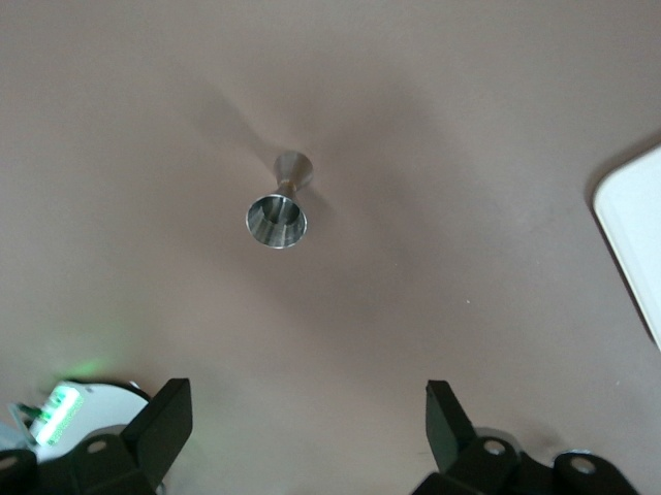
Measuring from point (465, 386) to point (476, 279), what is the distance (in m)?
0.188

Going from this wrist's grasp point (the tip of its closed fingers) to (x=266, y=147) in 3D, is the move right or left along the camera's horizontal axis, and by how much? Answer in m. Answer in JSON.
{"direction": "left", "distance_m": 0.057}

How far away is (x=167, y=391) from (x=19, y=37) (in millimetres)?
392

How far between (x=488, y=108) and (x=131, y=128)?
0.347 metres

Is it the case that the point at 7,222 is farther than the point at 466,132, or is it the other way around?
the point at 7,222

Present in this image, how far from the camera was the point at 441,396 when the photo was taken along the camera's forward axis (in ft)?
0.438

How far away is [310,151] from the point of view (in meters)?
0.402

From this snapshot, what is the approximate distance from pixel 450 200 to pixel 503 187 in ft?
0.180

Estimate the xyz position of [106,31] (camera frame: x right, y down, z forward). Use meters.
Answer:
(-0.200, -0.195, 0.351)

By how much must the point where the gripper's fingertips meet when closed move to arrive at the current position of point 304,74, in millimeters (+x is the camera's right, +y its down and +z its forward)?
(-17, -225, 201)

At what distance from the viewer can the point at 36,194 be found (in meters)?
0.435

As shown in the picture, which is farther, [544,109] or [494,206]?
[494,206]

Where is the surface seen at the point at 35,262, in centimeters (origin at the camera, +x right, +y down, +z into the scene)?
(-36.2, 1.3, 48.2)

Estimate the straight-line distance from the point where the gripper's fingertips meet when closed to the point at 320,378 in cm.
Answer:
42.7

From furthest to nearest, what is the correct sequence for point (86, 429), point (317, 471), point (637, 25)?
point (317, 471), point (86, 429), point (637, 25)

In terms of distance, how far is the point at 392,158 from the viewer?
403 millimetres

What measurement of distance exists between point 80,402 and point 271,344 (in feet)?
0.983

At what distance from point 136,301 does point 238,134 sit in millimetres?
265

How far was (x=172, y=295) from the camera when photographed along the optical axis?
0.503 meters

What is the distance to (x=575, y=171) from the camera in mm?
404

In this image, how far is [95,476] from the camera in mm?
91

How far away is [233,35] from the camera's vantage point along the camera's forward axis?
0.350 m

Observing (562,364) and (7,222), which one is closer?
(7,222)

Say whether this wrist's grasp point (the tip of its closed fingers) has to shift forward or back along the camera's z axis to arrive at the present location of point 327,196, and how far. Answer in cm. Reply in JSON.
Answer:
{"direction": "forward", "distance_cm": 26.2}

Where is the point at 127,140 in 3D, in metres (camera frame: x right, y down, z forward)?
(-0.208, -0.112, 0.401)

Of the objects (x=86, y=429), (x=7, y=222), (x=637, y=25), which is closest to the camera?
(x=637, y=25)

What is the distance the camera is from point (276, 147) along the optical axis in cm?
40.1
